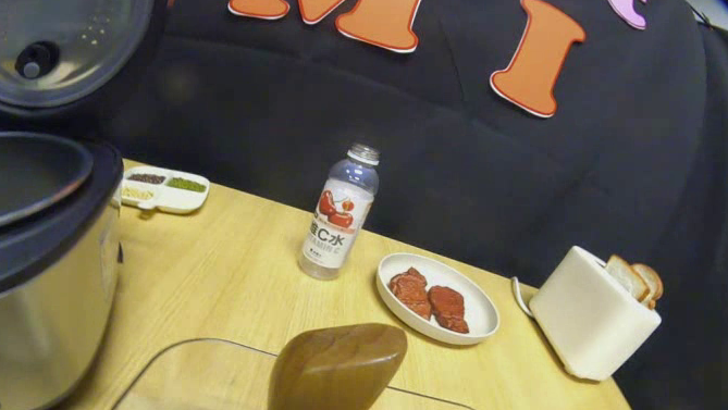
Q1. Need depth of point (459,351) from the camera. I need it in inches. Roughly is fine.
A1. 15 inches.

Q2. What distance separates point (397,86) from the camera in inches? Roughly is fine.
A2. 24 inches.

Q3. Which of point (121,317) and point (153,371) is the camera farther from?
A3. Point (121,317).

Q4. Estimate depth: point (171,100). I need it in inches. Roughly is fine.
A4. 23 inches.

